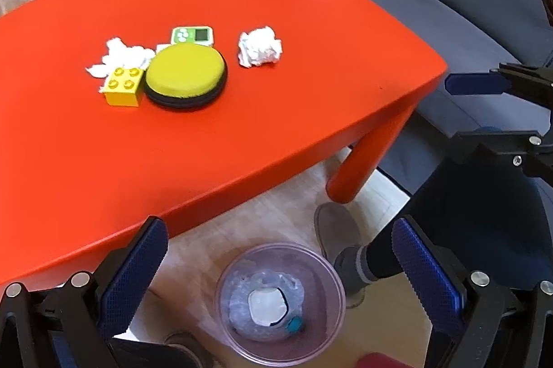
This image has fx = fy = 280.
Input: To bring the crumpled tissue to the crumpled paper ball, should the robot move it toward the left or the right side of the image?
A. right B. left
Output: A
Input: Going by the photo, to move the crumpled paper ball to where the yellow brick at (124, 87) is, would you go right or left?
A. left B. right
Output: A
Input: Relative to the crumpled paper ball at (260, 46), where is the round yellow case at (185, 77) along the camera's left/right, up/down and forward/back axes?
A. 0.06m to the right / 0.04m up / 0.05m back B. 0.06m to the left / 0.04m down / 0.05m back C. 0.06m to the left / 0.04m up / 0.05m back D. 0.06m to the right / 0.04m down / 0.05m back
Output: B
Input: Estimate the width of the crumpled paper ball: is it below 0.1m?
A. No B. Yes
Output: B
